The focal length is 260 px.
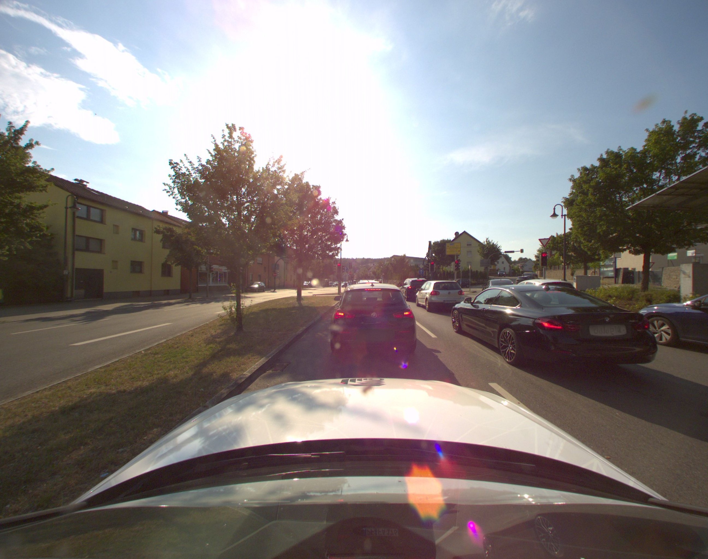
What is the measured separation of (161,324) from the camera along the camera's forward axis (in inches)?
380

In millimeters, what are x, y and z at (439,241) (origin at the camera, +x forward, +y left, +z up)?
(54449, -16613, 7442)

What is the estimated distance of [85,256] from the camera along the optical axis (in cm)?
1840

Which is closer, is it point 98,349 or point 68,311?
point 98,349

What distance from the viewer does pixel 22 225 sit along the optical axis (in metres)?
11.5

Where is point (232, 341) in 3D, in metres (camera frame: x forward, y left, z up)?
(6.04, 2.89, -1.43)

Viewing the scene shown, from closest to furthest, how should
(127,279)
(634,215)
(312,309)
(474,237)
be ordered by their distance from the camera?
(312,309), (634,215), (127,279), (474,237)

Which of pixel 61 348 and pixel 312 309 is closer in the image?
pixel 61 348

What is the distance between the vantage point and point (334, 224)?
1782 centimetres

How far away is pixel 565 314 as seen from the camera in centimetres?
387

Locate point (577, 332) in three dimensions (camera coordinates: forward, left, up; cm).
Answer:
(378, -312, -76)

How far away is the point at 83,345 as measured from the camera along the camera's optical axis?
21.2 ft

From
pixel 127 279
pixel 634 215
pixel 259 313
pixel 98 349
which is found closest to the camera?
pixel 98 349

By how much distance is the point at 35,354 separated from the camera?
18.6ft

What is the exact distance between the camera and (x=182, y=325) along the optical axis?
361 inches

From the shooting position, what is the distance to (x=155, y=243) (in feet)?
81.0

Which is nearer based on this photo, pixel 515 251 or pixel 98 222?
pixel 98 222

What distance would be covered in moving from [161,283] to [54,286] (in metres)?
8.77

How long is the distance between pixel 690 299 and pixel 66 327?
17.4 metres

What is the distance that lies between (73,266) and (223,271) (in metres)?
19.4

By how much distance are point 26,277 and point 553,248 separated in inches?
1546

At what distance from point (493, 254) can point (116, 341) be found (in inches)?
2228

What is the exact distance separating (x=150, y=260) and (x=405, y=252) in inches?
1922
